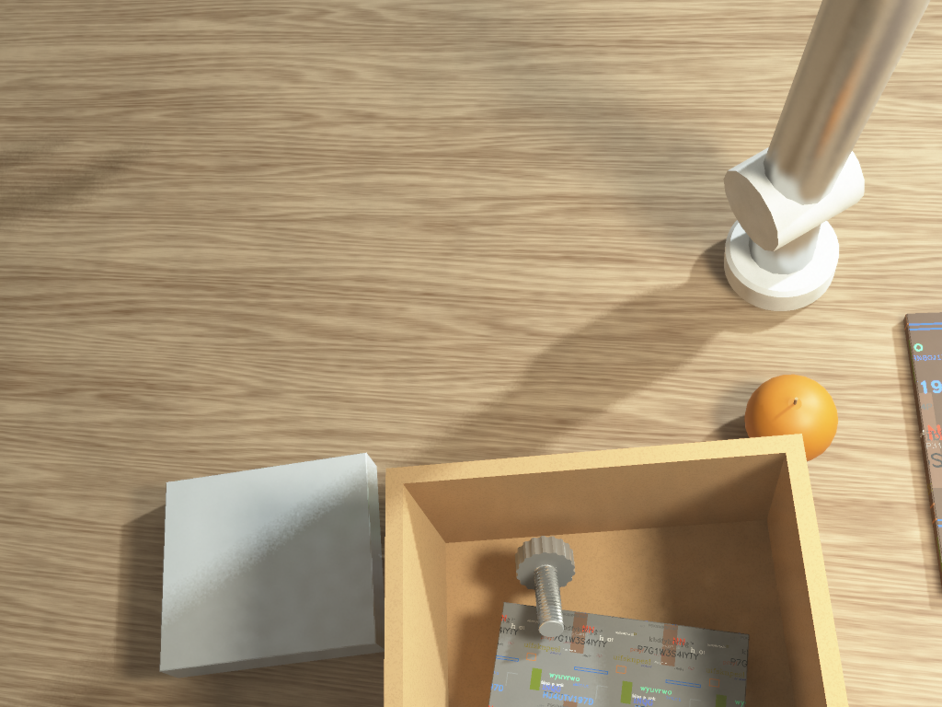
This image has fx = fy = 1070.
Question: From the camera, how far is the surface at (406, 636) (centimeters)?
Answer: 75 cm

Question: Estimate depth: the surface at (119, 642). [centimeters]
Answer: 95 cm

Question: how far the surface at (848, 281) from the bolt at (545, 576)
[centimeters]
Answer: 40 cm

